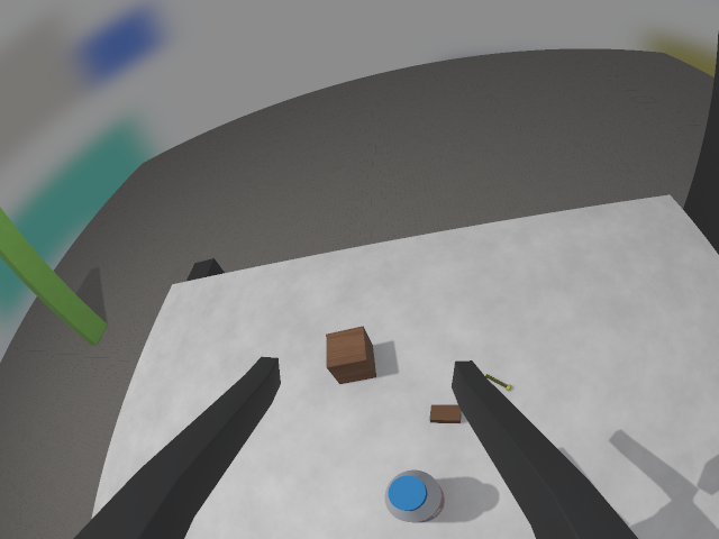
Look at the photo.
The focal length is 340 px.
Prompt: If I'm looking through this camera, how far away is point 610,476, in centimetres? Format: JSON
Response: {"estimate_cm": 23.7}

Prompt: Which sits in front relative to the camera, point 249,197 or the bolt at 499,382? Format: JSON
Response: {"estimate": "bolt at 499,382"}

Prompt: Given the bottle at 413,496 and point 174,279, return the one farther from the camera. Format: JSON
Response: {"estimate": "point 174,279"}

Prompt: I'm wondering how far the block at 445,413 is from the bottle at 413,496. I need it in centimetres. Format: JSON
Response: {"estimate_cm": 13.8}

